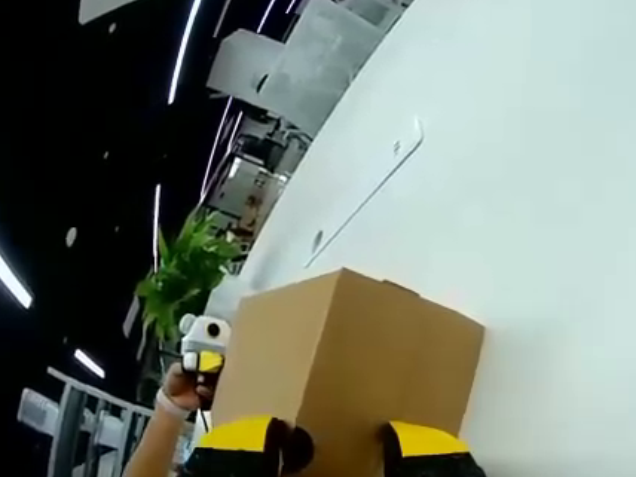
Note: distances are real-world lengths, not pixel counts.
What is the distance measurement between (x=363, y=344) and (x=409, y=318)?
2.3cm

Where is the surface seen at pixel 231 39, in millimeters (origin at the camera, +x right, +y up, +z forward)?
(-1398, 3352, 4290)

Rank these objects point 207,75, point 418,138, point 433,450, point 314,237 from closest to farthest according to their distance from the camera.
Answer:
point 433,450 → point 418,138 → point 314,237 → point 207,75

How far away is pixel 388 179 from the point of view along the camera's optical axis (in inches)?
13.47

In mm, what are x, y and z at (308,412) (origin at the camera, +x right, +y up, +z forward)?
(-3, -57, 92)

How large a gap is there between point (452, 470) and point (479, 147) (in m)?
0.21

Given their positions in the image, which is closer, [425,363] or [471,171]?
[425,363]

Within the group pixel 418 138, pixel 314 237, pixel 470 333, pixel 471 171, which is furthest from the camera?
pixel 314 237

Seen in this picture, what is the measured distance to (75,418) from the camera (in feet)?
5.43

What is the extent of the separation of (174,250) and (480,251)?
75.5 centimetres

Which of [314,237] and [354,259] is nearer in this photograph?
[354,259]

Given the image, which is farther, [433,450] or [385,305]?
[385,305]

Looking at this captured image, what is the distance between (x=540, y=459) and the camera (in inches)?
3.11

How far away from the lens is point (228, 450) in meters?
0.08

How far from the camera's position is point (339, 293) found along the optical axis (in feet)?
0.35

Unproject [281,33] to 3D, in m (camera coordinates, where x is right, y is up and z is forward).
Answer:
(-0.604, 3.562, 4.528)

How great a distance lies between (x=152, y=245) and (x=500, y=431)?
513.0cm

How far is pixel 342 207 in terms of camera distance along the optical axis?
0.45m

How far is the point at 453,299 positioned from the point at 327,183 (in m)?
0.44

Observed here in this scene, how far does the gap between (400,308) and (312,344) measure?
0.120ft

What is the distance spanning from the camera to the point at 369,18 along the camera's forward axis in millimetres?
752

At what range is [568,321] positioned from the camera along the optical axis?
0.10m

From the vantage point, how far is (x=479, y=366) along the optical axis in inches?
5.29
